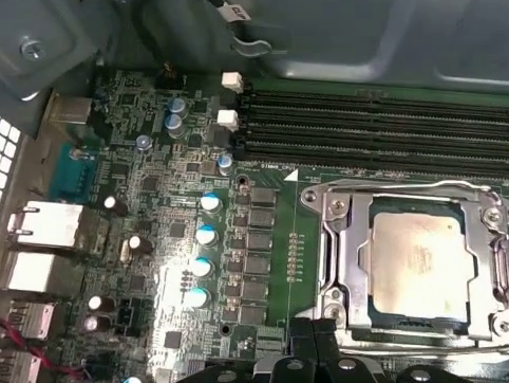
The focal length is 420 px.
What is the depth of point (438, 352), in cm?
17.0
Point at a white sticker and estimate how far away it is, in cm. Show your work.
Location: (231, 12)
Endpoints: (220, 12), (246, 12)
Size in pixels = 246 - 220 = 26 px
Actual size ≈ 1.1 cm
Depth = focal length × actual size / size in pixels = 420 × 1.1 / 26 = 17.8 cm
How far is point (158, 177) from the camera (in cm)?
19.7
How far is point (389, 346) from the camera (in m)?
0.17
